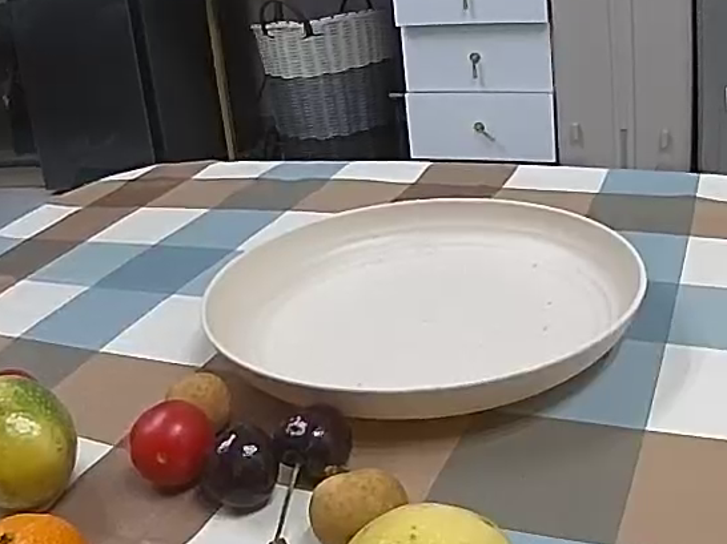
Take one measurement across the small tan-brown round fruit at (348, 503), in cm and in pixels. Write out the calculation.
Physical size ≈ 2.8 cm
Edge pixels: (313, 529), (389, 473)
Size in the image = √((389 − 313)² + (529 − 473)²) = 94 px
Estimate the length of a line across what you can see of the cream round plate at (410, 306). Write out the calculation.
Physical size ≈ 19.0 cm
Edge pixels: (204, 309), (637, 309)
Size in the image = 637 − 204 = 433 px
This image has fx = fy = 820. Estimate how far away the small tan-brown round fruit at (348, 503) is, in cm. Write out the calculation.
Depth = focal length × physical size ÷ size in the image = 820 × 2.8 ÷ 94 = 24.4 cm
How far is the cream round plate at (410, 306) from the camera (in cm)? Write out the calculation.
Depth = focal length × physical size ÷ size in the image = 820 × 19.0 ÷ 433 = 36.0 cm
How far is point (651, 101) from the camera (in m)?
1.579
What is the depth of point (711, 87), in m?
1.502
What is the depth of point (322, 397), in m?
0.285
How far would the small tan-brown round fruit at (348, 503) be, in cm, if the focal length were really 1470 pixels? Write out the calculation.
Depth = focal length × physical size ÷ size in the image = 1470 × 2.8 ÷ 94 = 43.8 cm
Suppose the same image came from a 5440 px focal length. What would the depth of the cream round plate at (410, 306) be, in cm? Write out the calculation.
Depth = focal length × physical size ÷ size in the image = 5440 × 19.0 ÷ 433 = 238.7 cm
